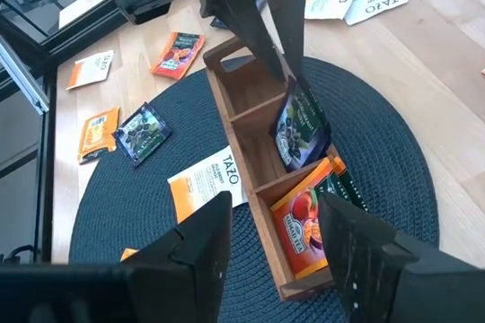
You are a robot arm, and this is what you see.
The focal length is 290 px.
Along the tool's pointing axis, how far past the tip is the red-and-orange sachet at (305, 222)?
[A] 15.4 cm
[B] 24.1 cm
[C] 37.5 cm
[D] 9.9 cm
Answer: D
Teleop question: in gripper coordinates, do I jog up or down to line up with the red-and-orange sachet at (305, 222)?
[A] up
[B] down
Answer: B
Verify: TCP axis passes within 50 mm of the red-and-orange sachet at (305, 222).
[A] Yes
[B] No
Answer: B
